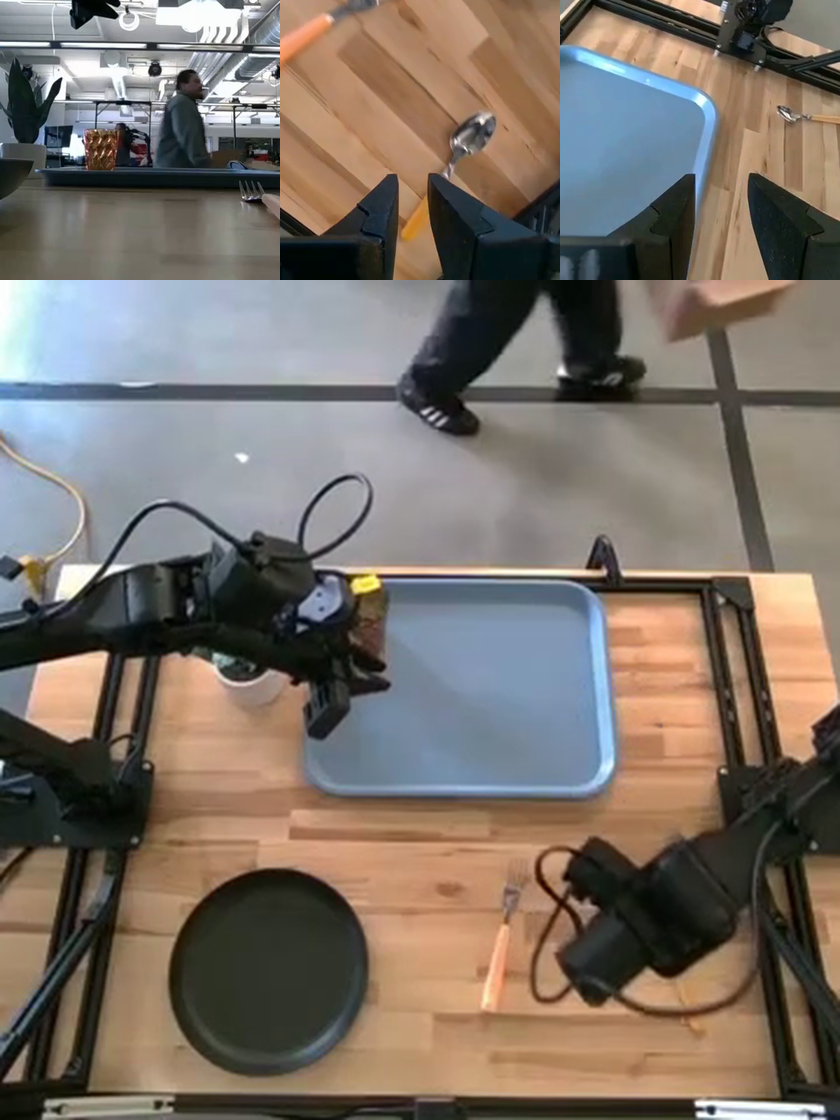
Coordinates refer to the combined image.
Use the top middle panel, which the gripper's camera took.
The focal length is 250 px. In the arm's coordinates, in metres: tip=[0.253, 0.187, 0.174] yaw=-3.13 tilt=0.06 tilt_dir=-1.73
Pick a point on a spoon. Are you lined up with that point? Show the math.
Spoon: pixel (472, 136)
Going straight down, the gripper lands at: (399, 108)
Error right in the picture ≈ 0.086 m
Error up in the picture ≈ -0.033 m
Picture right, in the arm's axes = (cos(yaw), sin(yaw)) = (cos(-3.13), sin(-3.13)) = (-1.000, -0.012)
Picture up, in the arm's axes = (-sin(yaw), cos(yaw)) = (0.012, -1.000)
Move = error right × picture right + error up × picture up = 0.086 × (-1.000, -0.012) + (-0.033) × (0.012, -1.000) = (-0.086, 0.032) m
Goal = tip + move = (0.253, 0.187) + (-0.086, 0.032) = (0.167, 0.219) m
Distance to move = √((-0.086)² + 0.032²) = 0.092 m
Lined up (within 0.02 m)? 0.092 ≥ 0.02, so no
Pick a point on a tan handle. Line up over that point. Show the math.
Tan handle: pixel (414, 222)
Going straight down, the gripper lands at: (399, 108)
Error right in the picture ≈ 0.022 m
Error up in the picture ≈ -0.148 m
Picture right, in the arm's axes = (cos(yaw), sin(yaw)) = (cos(-3.13), sin(-3.13)) = (-1.000, -0.012)
Picture up, in the arm's axes = (-sin(yaw), cos(yaw)) = (0.012, -1.000)
Move = error right × picture right + error up × picture up = 0.022 × (-1.000, -0.012) + (-0.148) × (0.012, -1.000) = (-0.024, 0.148) m
Goal = tip + move = (0.253, 0.187) + (-0.024, 0.148) = (0.229, 0.335) m
Distance to move = √((-0.024)² + 0.148²) = 0.150 m
Lined up already (within 0.02 m)? 0.150 ≥ 0.02, so no
